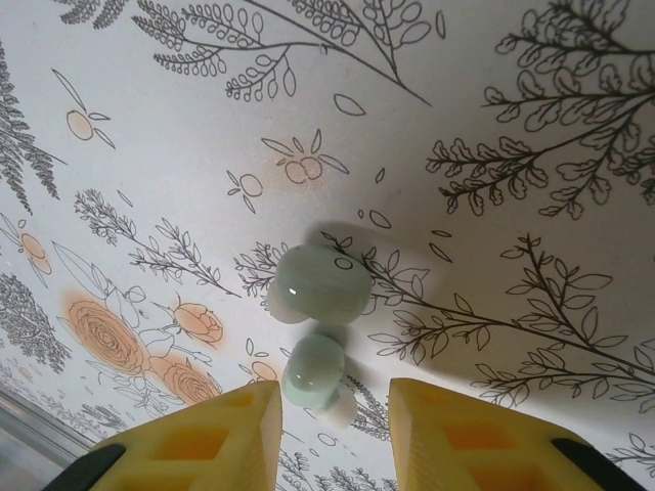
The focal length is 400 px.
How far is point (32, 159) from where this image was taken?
119mm

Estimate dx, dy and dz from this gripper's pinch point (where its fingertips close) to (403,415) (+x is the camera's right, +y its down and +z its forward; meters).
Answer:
(0.013, -0.002, -0.016)

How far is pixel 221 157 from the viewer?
91mm

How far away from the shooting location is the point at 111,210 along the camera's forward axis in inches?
4.59

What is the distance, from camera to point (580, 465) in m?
0.06

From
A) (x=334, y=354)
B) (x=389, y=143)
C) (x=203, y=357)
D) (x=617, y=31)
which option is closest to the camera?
(x=617, y=31)

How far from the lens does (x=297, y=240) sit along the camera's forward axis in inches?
3.73

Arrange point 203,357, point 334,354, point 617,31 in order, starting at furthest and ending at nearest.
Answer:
point 203,357 > point 334,354 > point 617,31

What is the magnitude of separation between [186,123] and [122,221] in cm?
4.5

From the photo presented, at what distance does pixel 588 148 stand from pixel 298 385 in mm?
77

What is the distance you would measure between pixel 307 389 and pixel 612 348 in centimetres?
6.5

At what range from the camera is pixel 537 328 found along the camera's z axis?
0.268ft

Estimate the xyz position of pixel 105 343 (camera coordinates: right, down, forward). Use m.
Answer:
(-0.091, 0.040, 0.160)

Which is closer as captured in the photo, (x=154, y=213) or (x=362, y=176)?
(x=362, y=176)

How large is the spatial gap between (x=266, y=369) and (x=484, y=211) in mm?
85

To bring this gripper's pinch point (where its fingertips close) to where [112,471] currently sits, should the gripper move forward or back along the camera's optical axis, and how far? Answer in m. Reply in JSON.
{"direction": "back", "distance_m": 0.036}

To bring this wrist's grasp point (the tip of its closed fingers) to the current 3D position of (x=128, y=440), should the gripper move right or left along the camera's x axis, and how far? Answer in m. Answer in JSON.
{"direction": "left", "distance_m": 0.034}

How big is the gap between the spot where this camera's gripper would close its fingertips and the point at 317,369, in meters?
0.008

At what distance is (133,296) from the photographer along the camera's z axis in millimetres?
134

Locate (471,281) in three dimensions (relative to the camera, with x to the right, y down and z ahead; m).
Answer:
(0.029, 0.008, 0.082)

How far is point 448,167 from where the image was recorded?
0.07 meters

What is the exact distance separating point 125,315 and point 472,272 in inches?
4.81

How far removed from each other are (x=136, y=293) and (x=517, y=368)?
0.12m

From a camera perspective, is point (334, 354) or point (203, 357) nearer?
point (334, 354)

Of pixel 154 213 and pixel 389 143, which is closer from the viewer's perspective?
pixel 389 143

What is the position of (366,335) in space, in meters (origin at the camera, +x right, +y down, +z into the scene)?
(0.009, 0.023, 0.101)

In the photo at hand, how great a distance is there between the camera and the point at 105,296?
0.14m
